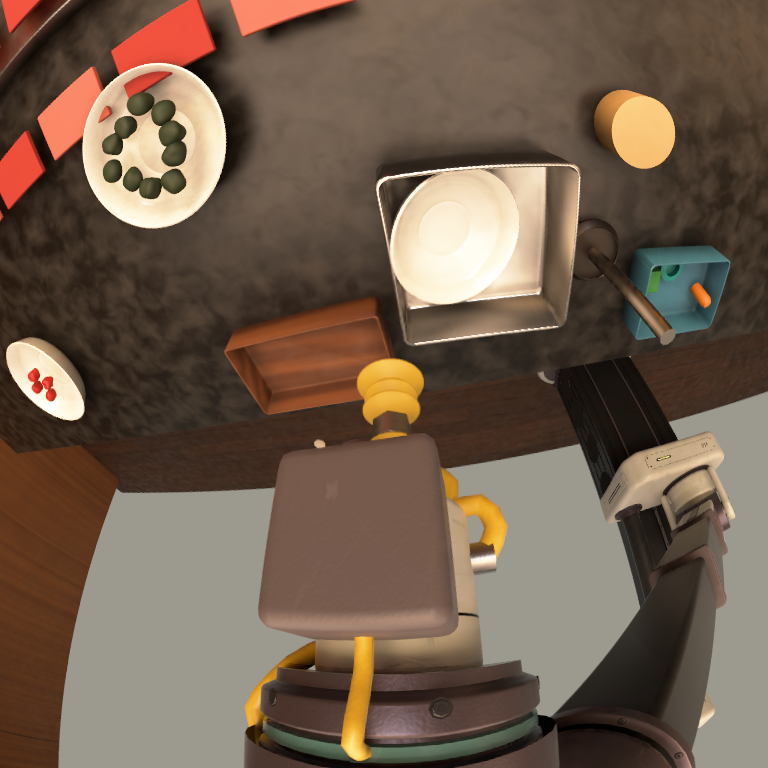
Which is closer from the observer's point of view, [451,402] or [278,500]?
[278,500]

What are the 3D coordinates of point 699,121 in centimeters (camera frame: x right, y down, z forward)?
(40.5, -33.7, 24.7)

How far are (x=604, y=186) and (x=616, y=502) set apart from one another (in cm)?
82.8

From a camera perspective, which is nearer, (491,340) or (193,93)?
(193,93)

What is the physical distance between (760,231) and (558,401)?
5.614 ft

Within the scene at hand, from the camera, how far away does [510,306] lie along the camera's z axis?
442mm

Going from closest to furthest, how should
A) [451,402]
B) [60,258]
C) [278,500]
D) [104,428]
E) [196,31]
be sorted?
[278,500] < [196,31] < [60,258] < [104,428] < [451,402]

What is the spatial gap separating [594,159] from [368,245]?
299mm

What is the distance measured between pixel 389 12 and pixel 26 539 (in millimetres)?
3353

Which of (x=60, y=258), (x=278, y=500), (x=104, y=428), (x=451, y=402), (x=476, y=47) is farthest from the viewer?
(x=451, y=402)

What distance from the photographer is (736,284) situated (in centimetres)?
41.0

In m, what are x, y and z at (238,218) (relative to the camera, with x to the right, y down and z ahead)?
(-0.175, -0.199, 0.380)

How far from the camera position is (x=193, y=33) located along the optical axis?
0.631 feet

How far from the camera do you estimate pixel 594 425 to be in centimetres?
110.7

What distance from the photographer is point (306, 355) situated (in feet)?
1.751

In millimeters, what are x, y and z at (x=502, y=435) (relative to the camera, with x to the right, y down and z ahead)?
(743, 323, 2176)

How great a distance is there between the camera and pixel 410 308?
47.2 centimetres

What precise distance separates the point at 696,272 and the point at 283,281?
629 mm

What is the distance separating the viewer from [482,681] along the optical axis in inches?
1.87

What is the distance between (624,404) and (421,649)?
53.86 inches

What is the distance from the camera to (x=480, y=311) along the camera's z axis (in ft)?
1.458

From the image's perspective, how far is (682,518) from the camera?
617mm

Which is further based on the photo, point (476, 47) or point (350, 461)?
point (476, 47)
